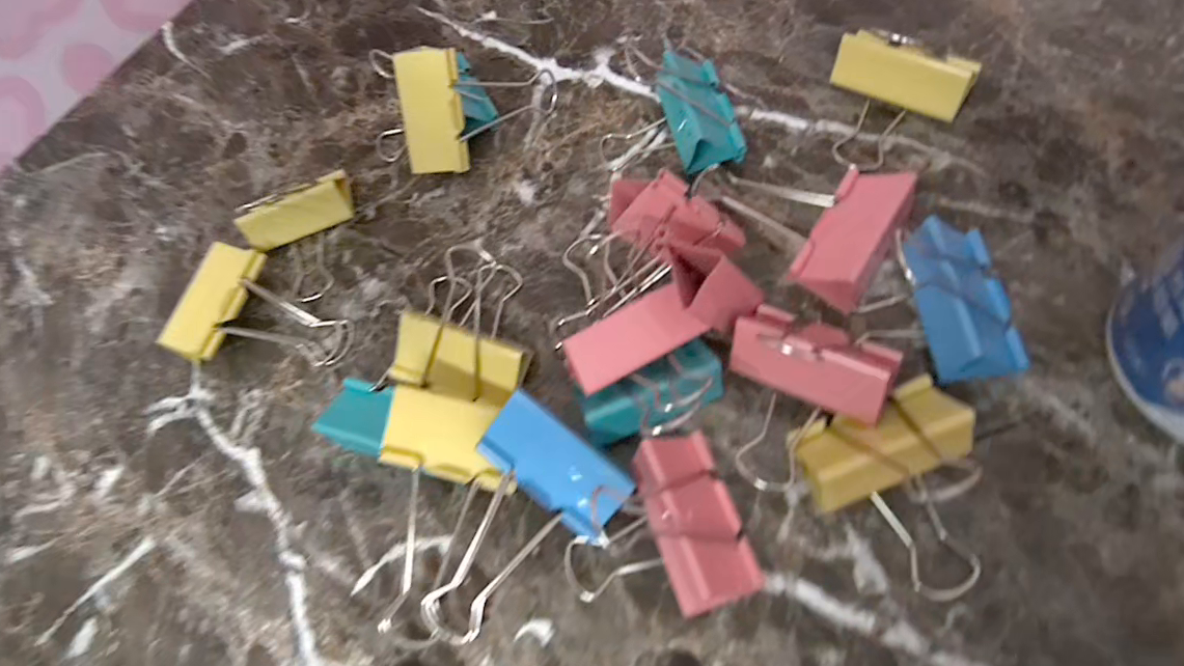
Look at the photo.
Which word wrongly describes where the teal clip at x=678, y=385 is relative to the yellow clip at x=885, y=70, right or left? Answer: Right.
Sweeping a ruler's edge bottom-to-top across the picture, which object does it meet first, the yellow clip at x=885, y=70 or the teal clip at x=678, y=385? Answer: The teal clip.
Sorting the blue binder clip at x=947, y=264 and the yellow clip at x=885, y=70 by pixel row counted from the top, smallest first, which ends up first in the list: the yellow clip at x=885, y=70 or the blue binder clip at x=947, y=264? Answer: The yellow clip.
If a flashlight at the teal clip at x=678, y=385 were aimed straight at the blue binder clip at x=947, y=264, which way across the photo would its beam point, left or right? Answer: Right.
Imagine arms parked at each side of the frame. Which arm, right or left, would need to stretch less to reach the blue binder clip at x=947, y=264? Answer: Right.
